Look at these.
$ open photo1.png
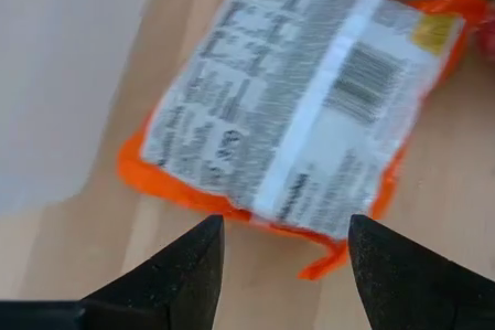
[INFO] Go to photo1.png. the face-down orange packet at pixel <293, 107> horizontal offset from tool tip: right by 0.5cm
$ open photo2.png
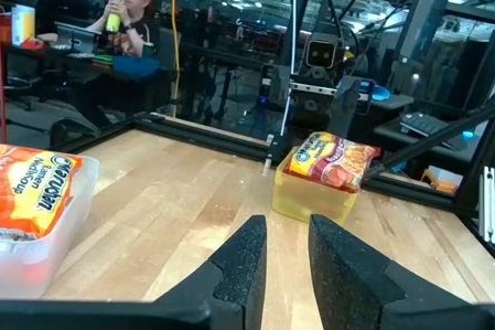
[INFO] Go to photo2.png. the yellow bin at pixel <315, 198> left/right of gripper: right
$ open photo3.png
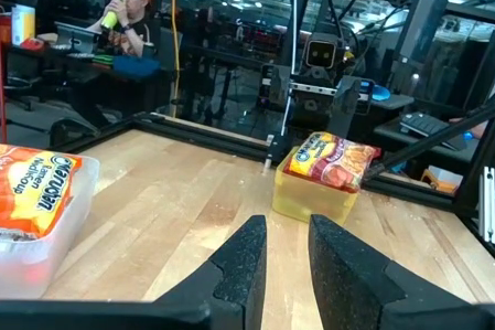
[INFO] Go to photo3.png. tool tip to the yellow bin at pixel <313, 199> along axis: 39.2cm
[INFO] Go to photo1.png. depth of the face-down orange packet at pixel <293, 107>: 13.2cm
